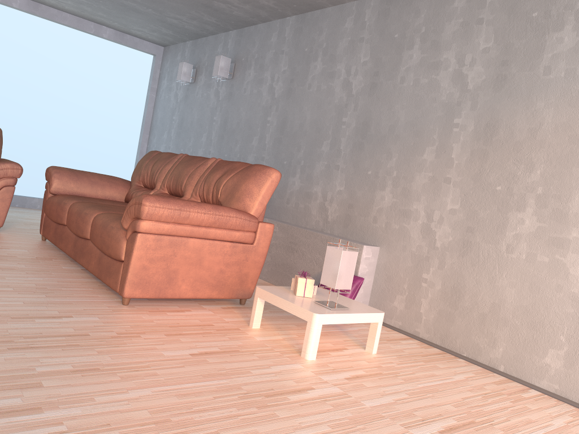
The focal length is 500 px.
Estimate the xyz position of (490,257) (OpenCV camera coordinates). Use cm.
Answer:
(121, 25, 303)

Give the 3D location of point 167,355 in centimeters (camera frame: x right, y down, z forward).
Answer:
(-54, 62, 223)

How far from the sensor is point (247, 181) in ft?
10.9

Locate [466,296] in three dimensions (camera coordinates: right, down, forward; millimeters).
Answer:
(1099, 498, 3119)

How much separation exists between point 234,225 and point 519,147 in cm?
177

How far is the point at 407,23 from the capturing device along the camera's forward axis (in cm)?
372

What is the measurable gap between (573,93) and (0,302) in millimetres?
3224

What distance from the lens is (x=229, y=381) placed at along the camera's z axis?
207cm

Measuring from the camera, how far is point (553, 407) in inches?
98.7

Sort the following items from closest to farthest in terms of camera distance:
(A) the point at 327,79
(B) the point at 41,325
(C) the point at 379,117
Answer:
(B) the point at 41,325
(C) the point at 379,117
(A) the point at 327,79

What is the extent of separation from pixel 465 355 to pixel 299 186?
6.65ft

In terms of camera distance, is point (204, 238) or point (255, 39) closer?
point (204, 238)

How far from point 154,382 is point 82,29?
574 centimetres

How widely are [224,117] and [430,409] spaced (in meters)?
4.13

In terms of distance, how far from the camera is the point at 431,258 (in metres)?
3.34

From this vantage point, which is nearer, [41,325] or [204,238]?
[41,325]

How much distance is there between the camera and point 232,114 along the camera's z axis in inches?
214

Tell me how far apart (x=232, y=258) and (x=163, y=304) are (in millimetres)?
508

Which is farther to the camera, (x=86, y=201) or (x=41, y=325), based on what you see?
(x=86, y=201)

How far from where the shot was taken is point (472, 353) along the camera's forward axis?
3044mm

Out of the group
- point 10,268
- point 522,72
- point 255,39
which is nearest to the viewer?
point 522,72

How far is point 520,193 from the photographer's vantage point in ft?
9.61

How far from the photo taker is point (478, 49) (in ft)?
10.6
